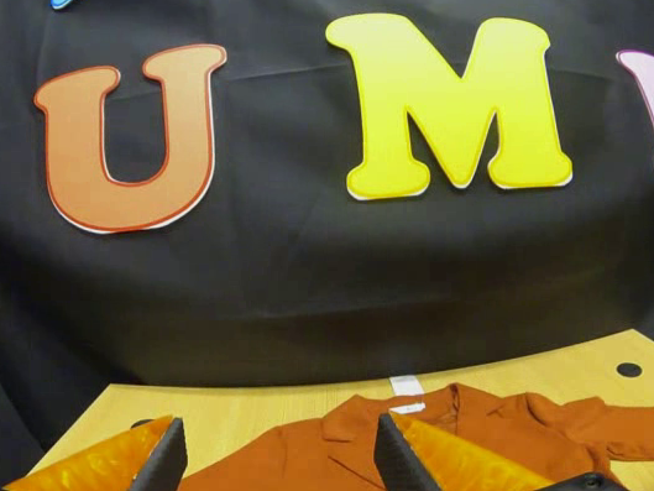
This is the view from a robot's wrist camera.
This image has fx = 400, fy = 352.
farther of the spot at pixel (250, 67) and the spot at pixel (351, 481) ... The spot at pixel (250, 67)
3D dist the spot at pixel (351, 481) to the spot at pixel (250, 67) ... 623 millimetres
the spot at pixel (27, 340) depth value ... 548 millimetres
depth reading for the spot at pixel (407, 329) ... 557 millimetres
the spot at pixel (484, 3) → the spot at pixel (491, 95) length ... 196 millimetres
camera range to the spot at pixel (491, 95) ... 502 millimetres
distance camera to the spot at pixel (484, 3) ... 485 millimetres
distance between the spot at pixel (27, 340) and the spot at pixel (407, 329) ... 661 millimetres
